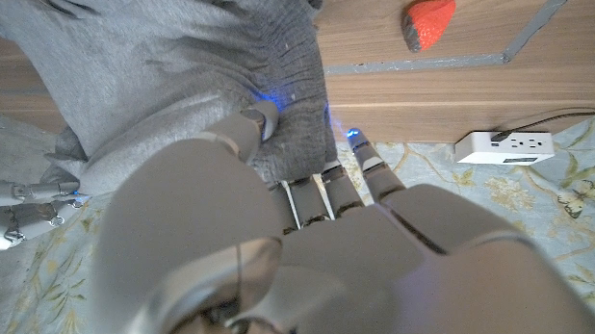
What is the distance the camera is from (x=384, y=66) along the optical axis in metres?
0.318

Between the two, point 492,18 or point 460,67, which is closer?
point 492,18

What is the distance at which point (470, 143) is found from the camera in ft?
1.509

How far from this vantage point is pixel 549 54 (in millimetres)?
272

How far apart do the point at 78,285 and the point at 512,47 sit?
110.4 centimetres

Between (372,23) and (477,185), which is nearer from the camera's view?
(372,23)

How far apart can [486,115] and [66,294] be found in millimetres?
1168

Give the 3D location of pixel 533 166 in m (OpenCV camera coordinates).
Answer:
(0.527, -0.001, 0.483)

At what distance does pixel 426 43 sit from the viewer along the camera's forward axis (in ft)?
0.753

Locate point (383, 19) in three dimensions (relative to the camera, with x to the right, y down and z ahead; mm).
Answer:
(99, -156, 252)

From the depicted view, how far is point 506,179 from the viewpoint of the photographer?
0.489 meters

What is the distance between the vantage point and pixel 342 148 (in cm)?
58.1

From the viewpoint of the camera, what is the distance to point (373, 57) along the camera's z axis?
0.303 metres

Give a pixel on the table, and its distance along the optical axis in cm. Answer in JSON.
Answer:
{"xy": [454, 86], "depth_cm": 33.9}

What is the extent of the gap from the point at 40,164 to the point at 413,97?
1.165 meters

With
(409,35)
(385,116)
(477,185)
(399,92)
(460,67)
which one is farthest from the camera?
(477,185)

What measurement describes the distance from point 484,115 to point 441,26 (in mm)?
276

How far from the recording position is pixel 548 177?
47.1cm
